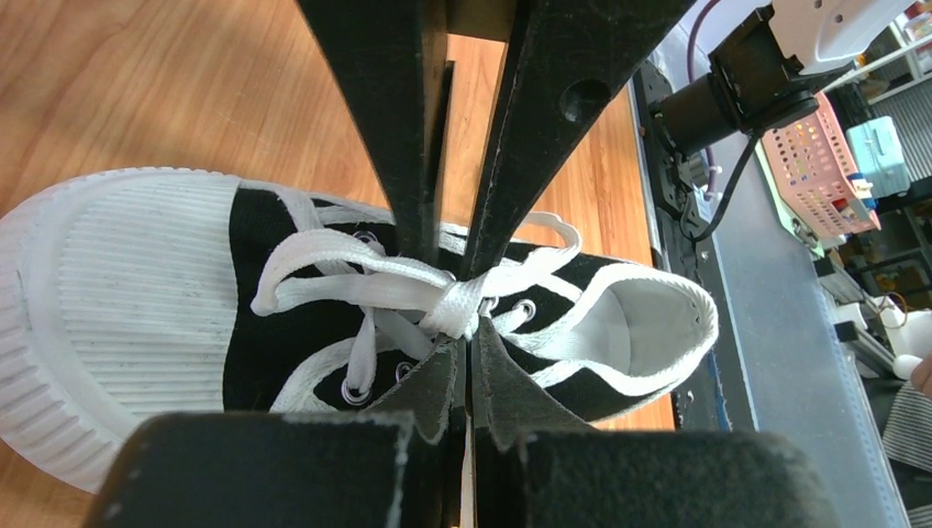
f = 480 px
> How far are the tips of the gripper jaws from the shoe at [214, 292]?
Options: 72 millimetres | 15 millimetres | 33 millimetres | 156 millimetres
72 millimetres
